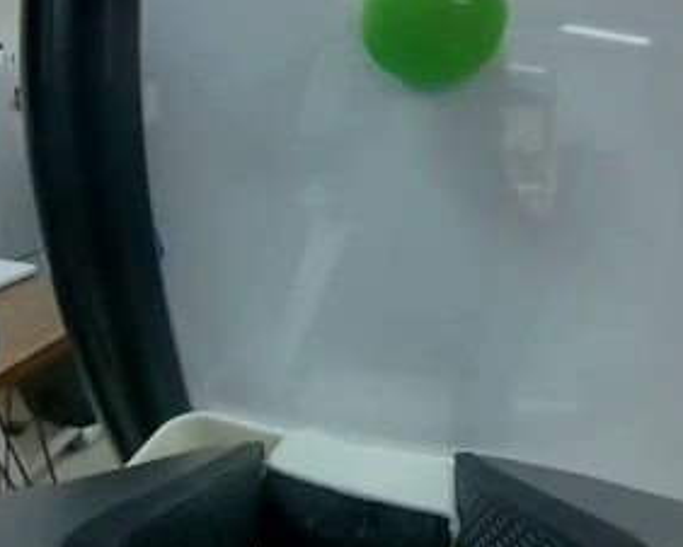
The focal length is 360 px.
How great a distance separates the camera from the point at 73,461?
1.327 metres

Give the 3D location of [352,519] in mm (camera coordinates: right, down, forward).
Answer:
(2, 66, 88)

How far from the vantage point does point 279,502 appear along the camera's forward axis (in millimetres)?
96

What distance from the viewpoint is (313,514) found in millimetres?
92

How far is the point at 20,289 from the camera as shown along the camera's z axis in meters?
0.988

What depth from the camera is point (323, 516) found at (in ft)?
0.298

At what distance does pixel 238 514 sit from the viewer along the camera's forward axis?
0.087 m

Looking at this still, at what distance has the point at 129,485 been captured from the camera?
7.4 cm

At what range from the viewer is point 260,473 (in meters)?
0.099

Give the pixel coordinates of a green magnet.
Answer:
(429, 13)
